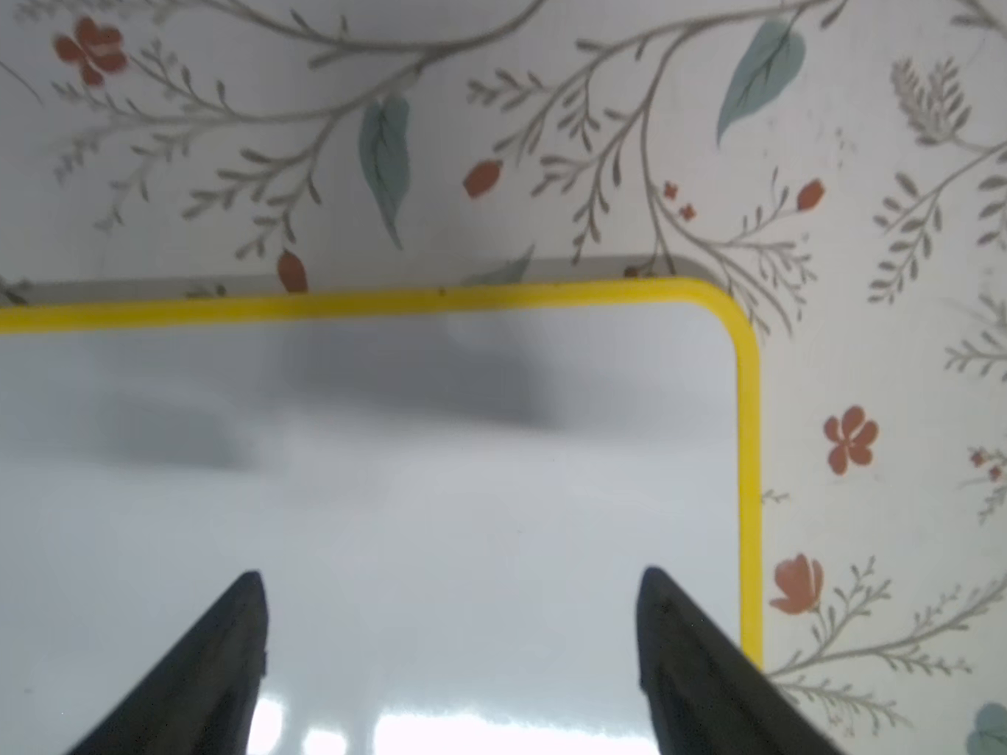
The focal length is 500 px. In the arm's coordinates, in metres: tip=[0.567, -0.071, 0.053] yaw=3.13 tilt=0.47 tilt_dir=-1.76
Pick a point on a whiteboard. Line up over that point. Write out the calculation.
Whiteboard: pixel (450, 460)
Going straight down, the gripper lands at: (436, 525)
Offset right in the picture ≈ 0.004 m
Offset up in the picture ≈ 0.015 m
Picture right, in the arm's axes = (cos(yaw), sin(yaw)) = (cos(3.13), sin(3.13)) = (-1.000, 0.012)
Picture up, in the arm's axes = (-sin(yaw), cos(yaw)) = (-0.012, -1.000)
Move = offset right × picture right + offset up × picture up = 0.004 × (-1.000, 0.012) + 0.015 × (-0.012, -1.000) = (-0.004, -0.015) m
New position = tip + move = (0.567, -0.071) + (-0.004, -0.015) = (0.563, -0.086) m
Distance to move = √((-0.004)² + (-0.015)²) = 0.016 m
Lined up before moving (within 0.02 m)? 0.016 < 0.02, so yes
